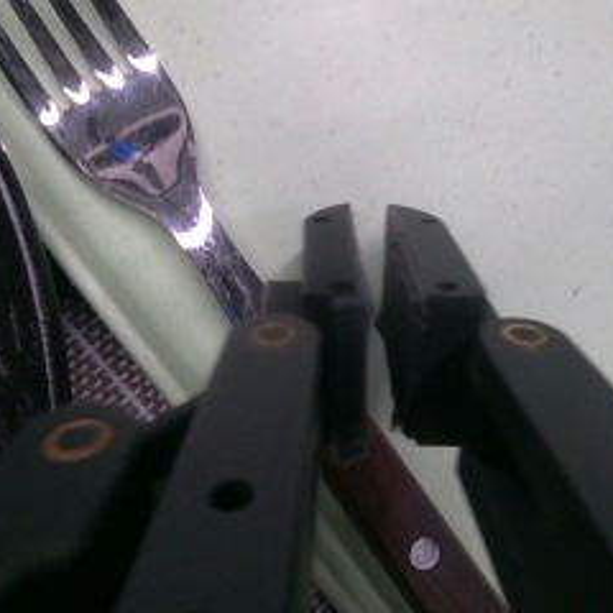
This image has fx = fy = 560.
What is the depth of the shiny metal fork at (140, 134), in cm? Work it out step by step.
True size: about 2.2 cm
Opposite edges: (84, 173), (182, 107)
Apparent size = sqrt((182 - 84)^2 + (173 - 107)^2) = 118 px
Depth = focal length * true size / apparent size = 560 * 2.2 / 118 = 10.4 cm
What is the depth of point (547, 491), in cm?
5.9
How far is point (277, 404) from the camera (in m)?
0.065
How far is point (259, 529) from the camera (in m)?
0.050
